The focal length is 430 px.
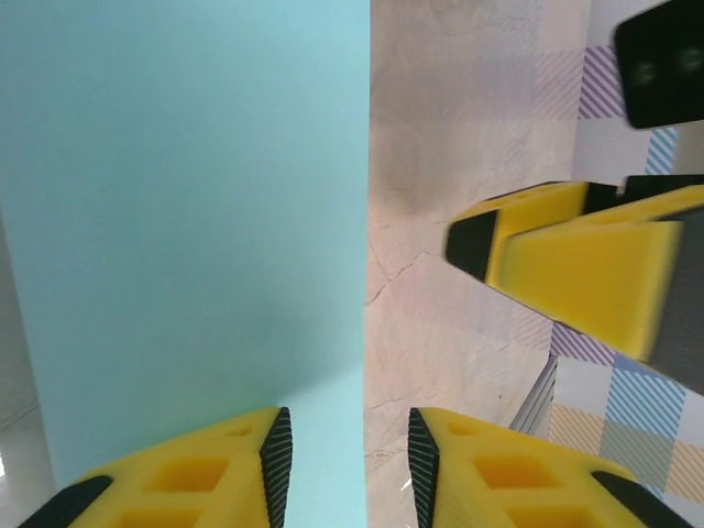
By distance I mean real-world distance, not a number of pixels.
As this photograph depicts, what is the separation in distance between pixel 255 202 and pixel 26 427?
0.078 meters

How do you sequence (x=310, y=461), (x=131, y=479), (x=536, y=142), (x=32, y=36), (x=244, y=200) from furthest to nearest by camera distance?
(x=536, y=142) → (x=310, y=461) → (x=244, y=200) → (x=32, y=36) → (x=131, y=479)

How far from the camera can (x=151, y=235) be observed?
0.106m

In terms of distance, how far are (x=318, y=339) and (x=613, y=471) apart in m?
0.117

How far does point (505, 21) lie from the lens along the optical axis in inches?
11.06

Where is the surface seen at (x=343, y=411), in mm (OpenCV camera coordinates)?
(-1, 65, 191)

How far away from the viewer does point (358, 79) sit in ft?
0.539

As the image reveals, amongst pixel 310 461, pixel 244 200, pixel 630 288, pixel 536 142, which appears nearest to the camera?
pixel 630 288

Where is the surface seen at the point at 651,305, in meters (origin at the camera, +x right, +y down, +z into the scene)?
(0.073, 0.009, 0.102)

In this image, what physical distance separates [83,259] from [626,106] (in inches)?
7.78

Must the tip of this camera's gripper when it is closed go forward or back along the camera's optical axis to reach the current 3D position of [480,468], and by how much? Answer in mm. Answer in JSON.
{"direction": "back", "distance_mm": 24}

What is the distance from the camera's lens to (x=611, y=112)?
1.839 ft

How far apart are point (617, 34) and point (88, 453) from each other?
22.1 cm

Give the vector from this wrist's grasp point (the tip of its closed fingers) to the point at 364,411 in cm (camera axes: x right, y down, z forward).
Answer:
(0.8, 3.6, 11.7)

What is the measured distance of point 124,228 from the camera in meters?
0.101

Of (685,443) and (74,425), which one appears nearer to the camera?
(74,425)

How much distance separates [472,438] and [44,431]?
92mm

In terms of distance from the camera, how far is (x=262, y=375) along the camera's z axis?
0.145m

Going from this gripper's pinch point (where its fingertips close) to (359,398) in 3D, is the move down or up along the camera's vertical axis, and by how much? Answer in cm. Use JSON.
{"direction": "down", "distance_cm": 2.7}

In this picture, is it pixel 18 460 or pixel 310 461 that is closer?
pixel 18 460

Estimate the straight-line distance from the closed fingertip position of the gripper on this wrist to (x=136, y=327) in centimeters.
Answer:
5.8

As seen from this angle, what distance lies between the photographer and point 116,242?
100mm

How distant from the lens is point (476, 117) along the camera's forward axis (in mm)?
266

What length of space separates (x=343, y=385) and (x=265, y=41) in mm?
136

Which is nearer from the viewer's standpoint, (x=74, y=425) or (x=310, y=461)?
(x=74, y=425)

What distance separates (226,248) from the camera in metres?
0.124

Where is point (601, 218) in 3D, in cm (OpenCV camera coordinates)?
(7.0, -1.3, 11.8)
